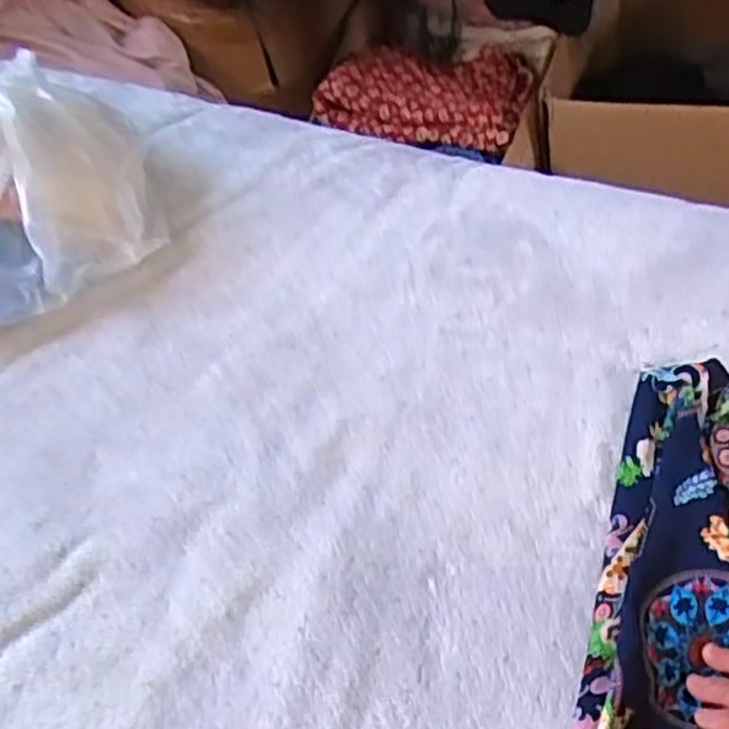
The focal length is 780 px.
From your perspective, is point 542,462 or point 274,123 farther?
point 274,123

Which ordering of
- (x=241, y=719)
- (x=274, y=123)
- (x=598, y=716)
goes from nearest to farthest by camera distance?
(x=598, y=716)
(x=241, y=719)
(x=274, y=123)

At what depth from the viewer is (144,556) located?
0.565m

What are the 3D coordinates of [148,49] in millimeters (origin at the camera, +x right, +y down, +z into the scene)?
(-249, -369, 1128)

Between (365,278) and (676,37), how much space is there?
0.878 m

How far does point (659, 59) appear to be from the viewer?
1.284 meters

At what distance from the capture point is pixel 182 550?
0.563m

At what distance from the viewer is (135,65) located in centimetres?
113.1

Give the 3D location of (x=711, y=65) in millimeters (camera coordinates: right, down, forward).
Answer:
(580, -487, 1327)

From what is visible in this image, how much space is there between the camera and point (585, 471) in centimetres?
53.9

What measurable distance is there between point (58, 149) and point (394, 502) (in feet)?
1.242

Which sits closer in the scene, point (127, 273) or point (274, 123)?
point (127, 273)

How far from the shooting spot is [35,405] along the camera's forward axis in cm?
65.3

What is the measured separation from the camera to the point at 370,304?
0.667m

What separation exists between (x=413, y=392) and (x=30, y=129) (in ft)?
1.123

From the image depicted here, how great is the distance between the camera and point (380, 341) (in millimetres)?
645

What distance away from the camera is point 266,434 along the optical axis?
608 millimetres

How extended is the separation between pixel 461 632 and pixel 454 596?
2.6 centimetres

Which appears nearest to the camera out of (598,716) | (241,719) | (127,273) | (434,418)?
(598,716)

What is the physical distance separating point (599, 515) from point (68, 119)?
0.513m

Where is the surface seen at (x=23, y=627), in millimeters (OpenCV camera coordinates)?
(-223, 179, 544)

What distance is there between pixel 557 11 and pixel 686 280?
1.535ft

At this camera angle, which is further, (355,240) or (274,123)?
(274,123)
